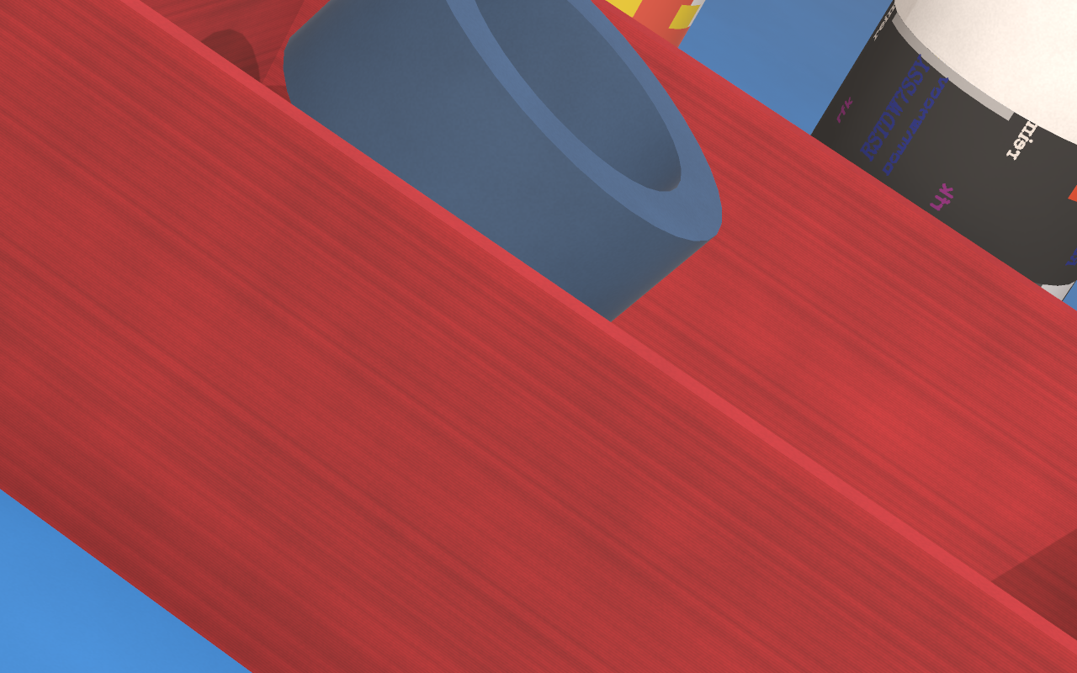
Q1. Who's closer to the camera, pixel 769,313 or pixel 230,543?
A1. That's pixel 230,543.

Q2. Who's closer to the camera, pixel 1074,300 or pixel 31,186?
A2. That's pixel 31,186.

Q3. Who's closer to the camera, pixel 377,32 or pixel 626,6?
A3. That's pixel 377,32.

